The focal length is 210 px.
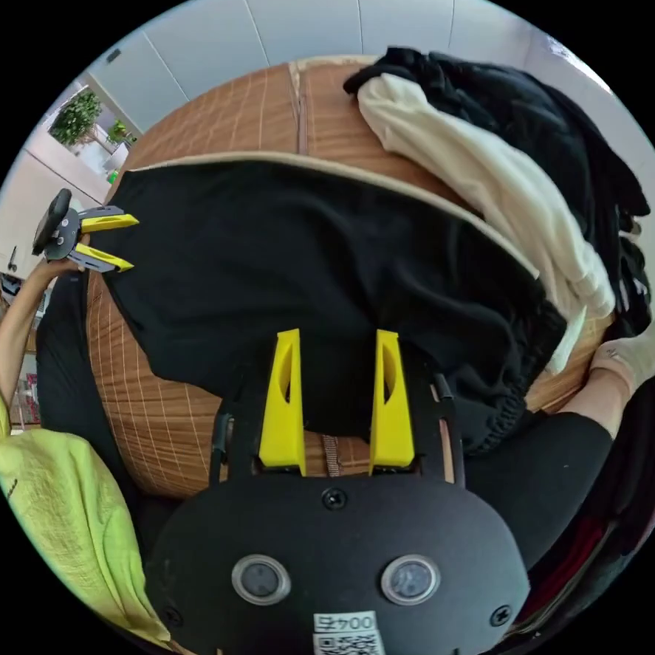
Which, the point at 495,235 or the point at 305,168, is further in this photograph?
the point at 305,168

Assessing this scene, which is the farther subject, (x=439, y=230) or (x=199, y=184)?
(x=199, y=184)

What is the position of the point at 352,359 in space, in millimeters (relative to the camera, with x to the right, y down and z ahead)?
(23, 29, 186)

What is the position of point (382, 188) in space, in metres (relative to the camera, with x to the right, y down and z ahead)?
(0.055, -0.149, 0.190)

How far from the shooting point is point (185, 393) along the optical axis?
23.6cm

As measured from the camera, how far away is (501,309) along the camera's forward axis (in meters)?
0.15

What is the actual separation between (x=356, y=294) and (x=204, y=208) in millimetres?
278

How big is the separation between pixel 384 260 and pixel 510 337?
0.13 meters

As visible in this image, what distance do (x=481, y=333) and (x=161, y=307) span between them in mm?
396

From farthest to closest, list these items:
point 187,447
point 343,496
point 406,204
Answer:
point 187,447 → point 406,204 → point 343,496

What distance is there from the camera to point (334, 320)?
194 millimetres

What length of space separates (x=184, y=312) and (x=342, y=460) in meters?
0.27

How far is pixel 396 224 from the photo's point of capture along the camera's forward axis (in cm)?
18.7

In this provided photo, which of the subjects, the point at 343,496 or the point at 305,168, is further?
the point at 305,168

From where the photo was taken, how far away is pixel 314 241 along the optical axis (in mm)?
209

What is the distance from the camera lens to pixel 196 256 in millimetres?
252

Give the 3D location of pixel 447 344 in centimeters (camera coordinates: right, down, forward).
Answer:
(10.3, 1.3, 16.0)

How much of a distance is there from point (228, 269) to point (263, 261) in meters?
0.05

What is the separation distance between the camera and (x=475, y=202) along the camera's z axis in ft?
0.59

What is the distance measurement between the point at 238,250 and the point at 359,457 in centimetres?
27.6

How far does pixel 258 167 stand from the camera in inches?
9.66

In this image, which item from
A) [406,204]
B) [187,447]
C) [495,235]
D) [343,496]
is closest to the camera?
[343,496]

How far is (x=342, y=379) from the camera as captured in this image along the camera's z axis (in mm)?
186
